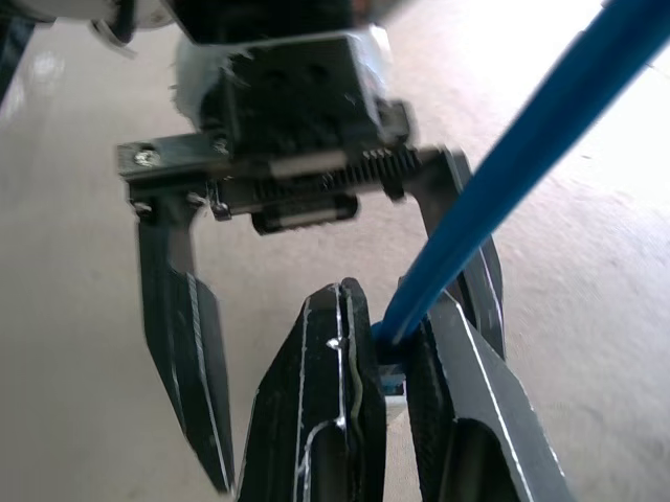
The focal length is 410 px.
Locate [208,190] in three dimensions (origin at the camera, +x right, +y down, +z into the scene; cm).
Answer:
(-3.4, -1.7, 11.7)

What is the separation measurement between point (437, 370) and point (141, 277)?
8.2 centimetres

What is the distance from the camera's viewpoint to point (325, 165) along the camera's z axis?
109 mm

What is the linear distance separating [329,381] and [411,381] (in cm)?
1.8

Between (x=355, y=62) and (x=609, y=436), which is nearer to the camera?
(x=355, y=62)

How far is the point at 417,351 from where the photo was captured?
0.072m

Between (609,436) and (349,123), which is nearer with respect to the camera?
(349,123)

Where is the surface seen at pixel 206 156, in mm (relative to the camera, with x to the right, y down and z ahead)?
(-33, -25, 111)

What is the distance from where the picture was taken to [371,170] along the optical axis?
0.119m

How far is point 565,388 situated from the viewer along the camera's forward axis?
0.141m

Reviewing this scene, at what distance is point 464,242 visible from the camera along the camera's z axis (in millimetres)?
56

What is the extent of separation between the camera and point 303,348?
0.069 meters

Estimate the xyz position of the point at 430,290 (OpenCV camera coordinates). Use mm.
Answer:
(16, 6, 65)

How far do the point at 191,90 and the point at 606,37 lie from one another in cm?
10.3

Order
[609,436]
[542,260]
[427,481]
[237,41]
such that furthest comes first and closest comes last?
[542,260], [609,436], [237,41], [427,481]

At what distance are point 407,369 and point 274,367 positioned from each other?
0.025m

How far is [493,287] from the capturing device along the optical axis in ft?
0.368

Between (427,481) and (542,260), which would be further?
(542,260)

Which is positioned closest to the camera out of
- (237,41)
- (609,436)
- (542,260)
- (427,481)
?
(427,481)

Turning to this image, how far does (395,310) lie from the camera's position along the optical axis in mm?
72

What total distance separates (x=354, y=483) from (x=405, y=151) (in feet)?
0.295

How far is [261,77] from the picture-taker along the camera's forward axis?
9.9 cm
